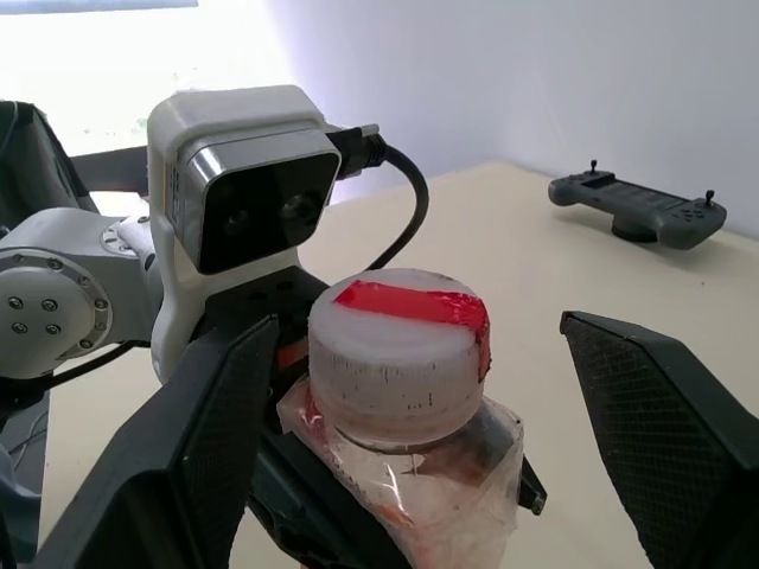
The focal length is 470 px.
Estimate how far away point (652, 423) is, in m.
0.071
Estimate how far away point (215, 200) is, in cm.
11.9
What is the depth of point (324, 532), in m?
0.109
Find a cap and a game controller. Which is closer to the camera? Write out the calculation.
Cap: at (396, 349), depth ≈ 9.3 cm
Game controller: at (635, 211), depth ≈ 55.8 cm
Compare the depths: 9.3 < 55.8
Answer: cap
